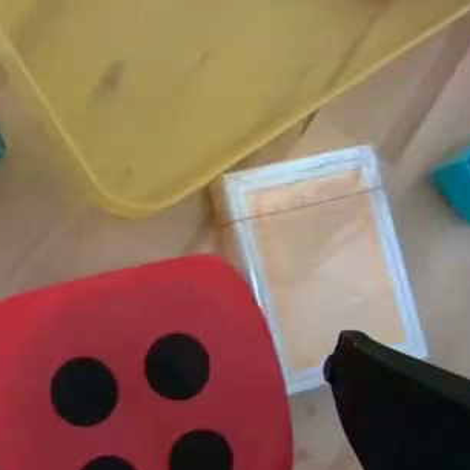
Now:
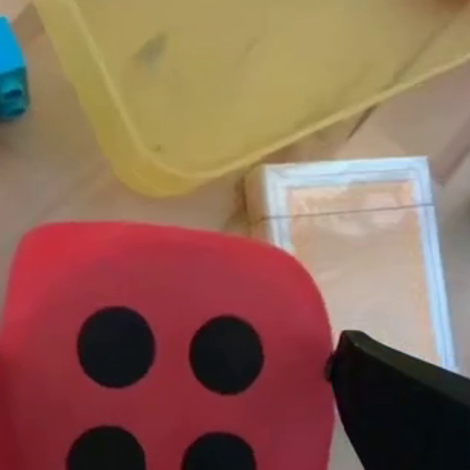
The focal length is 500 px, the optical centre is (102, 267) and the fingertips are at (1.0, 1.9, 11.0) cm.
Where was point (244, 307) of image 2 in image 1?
[186, 323]
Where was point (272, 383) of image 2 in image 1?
[225, 378]
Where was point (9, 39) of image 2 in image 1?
out of view
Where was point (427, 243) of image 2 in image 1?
[382, 223]
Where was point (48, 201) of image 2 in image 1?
[33, 234]
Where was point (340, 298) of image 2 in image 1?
[308, 284]
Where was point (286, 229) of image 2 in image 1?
[251, 229]
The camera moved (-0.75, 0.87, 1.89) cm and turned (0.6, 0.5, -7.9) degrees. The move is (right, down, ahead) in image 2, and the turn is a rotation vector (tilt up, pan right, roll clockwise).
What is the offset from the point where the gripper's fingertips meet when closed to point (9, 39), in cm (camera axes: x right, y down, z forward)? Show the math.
In image 1: out of view, so can't triangulate
Estimated depth: about 16.0 cm
Right of the camera = (x - centre x) * depth / focal length = (9 - 102) * 16.0 / 500 = -3.0 cm
Down from the camera = (y - centre y) * depth / focal length = (39 - 267) * 16.0 / 500 = -7.3 cm
From the fingertips = (right, down, depth) - fingertips = (-3.0, -7.3, 16.0) - (1.0, 1.9, 11.0) = (-4.0, -9.2, 5.0) cm
Is that point where the fingertips would close? no
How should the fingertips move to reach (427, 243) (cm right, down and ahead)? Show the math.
In image 1: (382, 223)
Lens distortion: small
With the camera's turn undone = (382, 223) rotated by (-0.6, -0.5, 7.9) degrees = (379, 267)
Parallax in x = 379 - 427 = -48 px
Pixels from centre = 379 - 102 = 277 px
Depth = (focal length * move right - pixels from centre * move ahead) / parallax = (500 * (-0.75) - 277 * 1.89) / (-48) = (-375 - 523.53) / (-48) = -898.53 / (-48) = 18.7 cm
Right of the camera = (x - centre x) * depth / focal length = (427 - 102) * 18.7 / 500 = 12.2 cm
Down from the camera = (y - centre y) * depth / focal length = (243 - 267) * 18.7 / 500 = -0.9 cm
From the fingertips = (right, down, depth) - fingertips = (12.2, -0.9, 18.7) - (1.0, 1.9, 11.0) = (11.2, -2.8, 7.7) cm
Is that point where the fingertips would close? no
